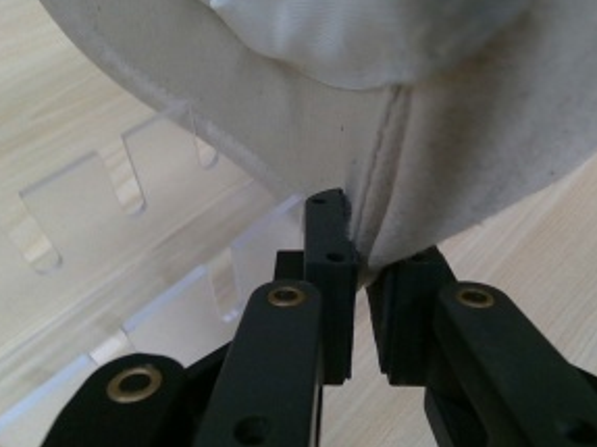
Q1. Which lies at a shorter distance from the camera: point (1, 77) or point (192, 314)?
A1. point (192, 314)

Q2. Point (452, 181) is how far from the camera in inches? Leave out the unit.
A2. 3.3

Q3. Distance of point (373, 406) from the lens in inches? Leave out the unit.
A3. 7.0

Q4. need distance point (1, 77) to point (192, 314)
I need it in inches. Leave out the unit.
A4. 9.3

